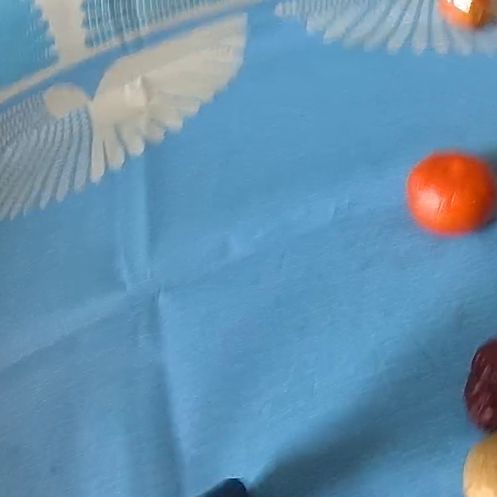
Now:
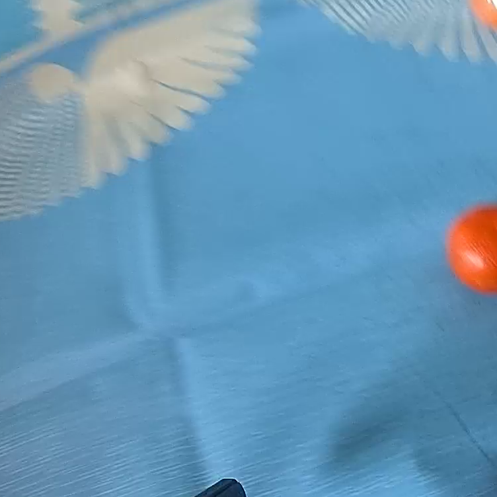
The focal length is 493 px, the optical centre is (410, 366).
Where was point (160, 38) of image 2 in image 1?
[160, 57]
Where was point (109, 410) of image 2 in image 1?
[92, 360]
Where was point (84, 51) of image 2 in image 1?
[93, 71]
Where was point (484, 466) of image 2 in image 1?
[445, 391]
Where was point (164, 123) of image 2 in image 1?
[162, 125]
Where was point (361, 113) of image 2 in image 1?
[336, 101]
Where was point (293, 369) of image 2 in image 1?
[260, 310]
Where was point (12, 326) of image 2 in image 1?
[16, 299]
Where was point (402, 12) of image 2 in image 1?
[378, 20]
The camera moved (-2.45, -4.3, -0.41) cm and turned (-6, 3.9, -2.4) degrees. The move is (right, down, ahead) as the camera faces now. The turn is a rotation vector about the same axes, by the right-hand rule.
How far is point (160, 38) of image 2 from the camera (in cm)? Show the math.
Match in image 1: (160, 57)
Lens distortion: too large to triangulate
Depth ≈ 23.5 cm
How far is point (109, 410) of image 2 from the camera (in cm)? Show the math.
Match in image 1: (92, 360)
Lens distortion: too large to triangulate
Depth ≈ 16.6 cm
